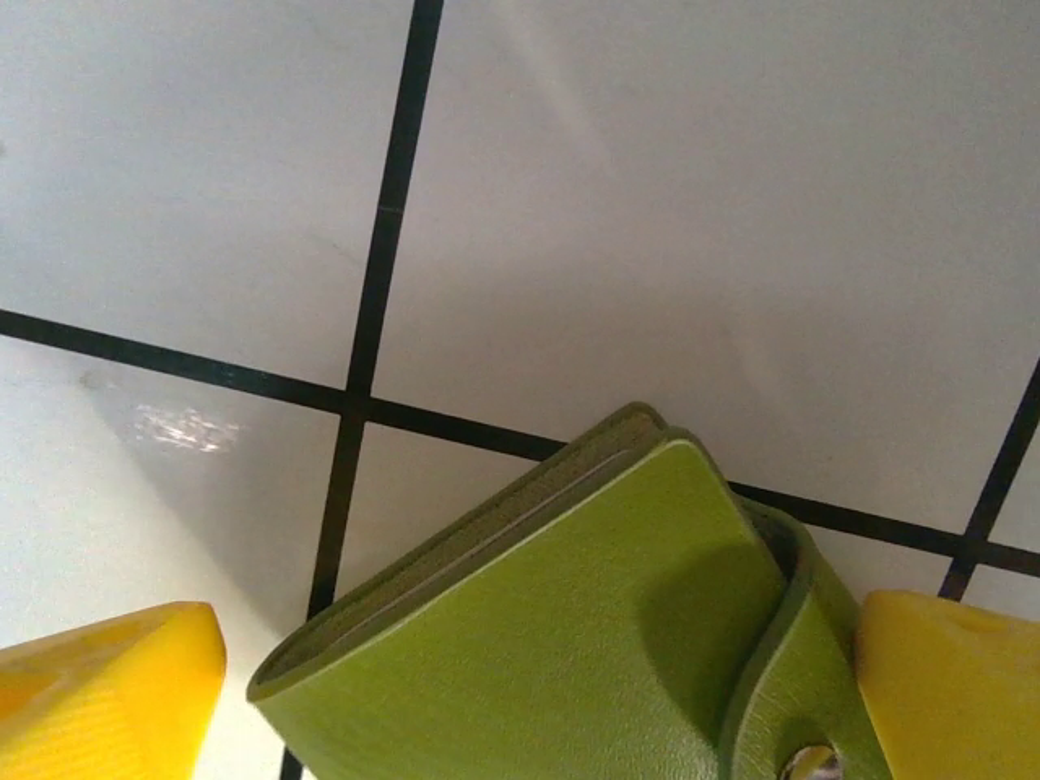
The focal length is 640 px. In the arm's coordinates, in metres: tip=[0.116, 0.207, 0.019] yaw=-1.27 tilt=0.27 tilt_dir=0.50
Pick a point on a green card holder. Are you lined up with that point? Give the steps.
Green card holder: pixel (619, 618)
Spot straight below the gripper: (533, 633)
Offset right in the image ≈ 0.012 m
Offset up in the image ≈ 0.007 m
Image right, in the arm's axes = (cos(yaw), sin(yaw)) = (cos(-1.27), sin(-1.27)) = (0.296, -0.955)
Image up, in the arm's axes = (-sin(yaw), cos(yaw)) = (0.955, 0.296)
Move = offset right * image right + offset up * image up = 0.012 * (0.296, -0.955) + 0.007 * (0.955, 0.296) = (0.010, -0.009) m
New position = tip + move = (0.116, 0.207) + (0.010, -0.009) = (0.126, 0.198) m
Distance to move = sqrt(0.010^2 + (-0.009)^2) = 0.013 m
Lined up (within 0.02 m)? 0.013 < 0.02, so yes
